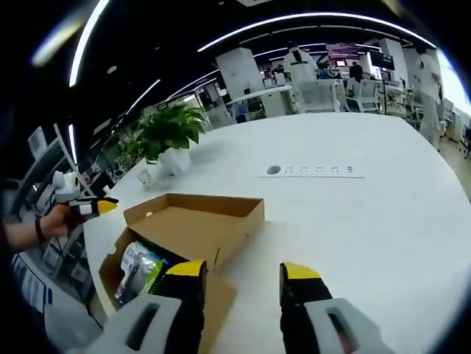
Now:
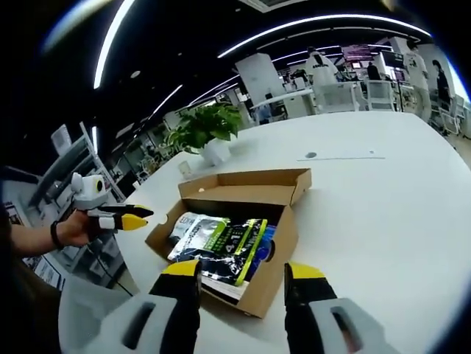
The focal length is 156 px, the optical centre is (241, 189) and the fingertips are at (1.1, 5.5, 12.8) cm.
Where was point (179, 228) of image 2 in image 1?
[125, 262]
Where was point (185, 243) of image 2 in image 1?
[128, 282]
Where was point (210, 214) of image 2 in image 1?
[151, 248]
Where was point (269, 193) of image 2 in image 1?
[211, 230]
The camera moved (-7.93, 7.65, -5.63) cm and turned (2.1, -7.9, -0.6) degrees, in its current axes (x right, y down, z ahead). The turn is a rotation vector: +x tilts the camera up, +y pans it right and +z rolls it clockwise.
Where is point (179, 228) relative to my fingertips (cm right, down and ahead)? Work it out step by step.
In image 1: (125, 262)
Lens distortion: too large to triangulate
Estimated depth ≈ 32.7 cm
Right of the camera ≈ -14.3 cm
Down from the camera ≈ 9.0 cm
Offset = (right, down, depth) - fingertips = (-14.3, 9.0, 32.7) - (1.1, 5.5, 12.8) = (-15.4, 3.5, 19.9) cm
Between the fingers? no
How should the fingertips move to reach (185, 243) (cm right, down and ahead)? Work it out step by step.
In image 1: (128, 282)
Lens distortion: too large to triangulate
Estimated depth ≈ 26.9 cm
Right of the camera ≈ -10.6 cm
Down from the camera ≈ 10.3 cm
Offset = (right, down, depth) - fingertips = (-10.6, 10.3, 26.9) - (1.1, 5.5, 12.8) = (-11.7, 4.8, 14.1) cm
Between the fingers? no
